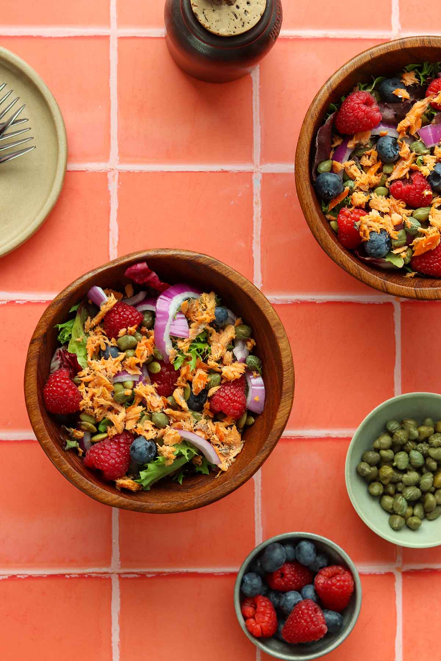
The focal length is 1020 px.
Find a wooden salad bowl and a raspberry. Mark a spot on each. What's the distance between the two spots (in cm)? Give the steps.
Wooden salad bowl: pixel (253, 436), depth ≈ 61.3 cm
Raspberry: pixel (358, 114), depth ≈ 62.4 cm
Difference across the image ≈ 20.6 cm
Depth difference = 62.4 − 61.3 = 1.1 cm
Distance = √(difference across the image² + depth difference²) = √(20.6² + 1.1²) = 20.6 cm
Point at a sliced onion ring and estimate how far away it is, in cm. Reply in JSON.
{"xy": [168, 314], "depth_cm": 61.1}
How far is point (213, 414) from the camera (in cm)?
61.6
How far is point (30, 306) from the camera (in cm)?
67.9
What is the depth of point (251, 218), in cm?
68.7
